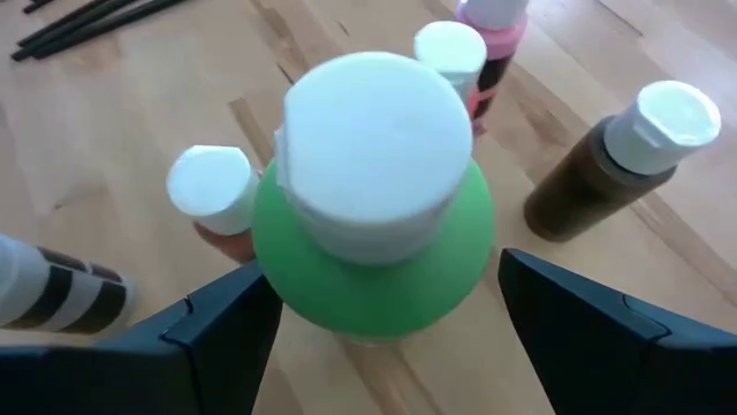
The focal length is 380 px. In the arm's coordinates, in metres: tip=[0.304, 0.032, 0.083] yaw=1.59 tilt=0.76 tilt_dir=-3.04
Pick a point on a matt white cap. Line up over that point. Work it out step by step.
Matt white cap: at (374, 144)
Going straight down, the gripper lands at: (402, 267)
Offset right in the picture ≈ -0.004 m
Offset up in the picture ≈ 0.004 m
Picture right, in the arm's axes = (cos(yaw), sin(yaw)) = (cos(1.59), sin(1.59)) = (-0.019, 1.000)
Picture up, in the arm's axes = (-sin(yaw), cos(yaw)) = (-1.000, -0.019)
Move = offset right · picture right + offset up · picture up = -0.004 · (-0.019, 1.000) + 0.004 · (-1.000, -0.019) = (-0.004, -0.004) m
Goal = tip + move = (0.304, 0.032) + (-0.004, -0.004) = (0.300, 0.028) m
Distance to move = √((-0.004)² + (-0.004)²) = 0.006 m
Lined up already (within 0.02 m)? 0.006 < 0.02, so yes
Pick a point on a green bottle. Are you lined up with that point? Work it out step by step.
Green bottle: at (374, 259)
Going straight down, the gripper lands at: (402, 267)
Offset right in the picture ≈ -0.005 m
Offset up in the picture ≈ -0.008 m, after correcting for the viewing angle (in raw pixels, the point is above the landing spot)
Picture right, in the arm's axes = (cos(yaw), sin(yaw)) = (cos(1.59), sin(1.59)) = (-0.019, 1.000)
Picture up, in the arm's axes = (-sin(yaw), cos(yaw)) = (-1.000, -0.019)
Move = offset right · picture right + offset up · picture up = -0.005 · (-0.019, 1.000) + (-0.008) · (-1.000, -0.019) = (0.008, -0.005) m
Goal = tip + move = (0.304, 0.032) + (0.008, -0.005) = (0.312, 0.027) m
Distance to move = √(0.008² + (-0.005)²) = 0.009 m
Lined up (within 0.02 m)? 0.009 < 0.02, so yes
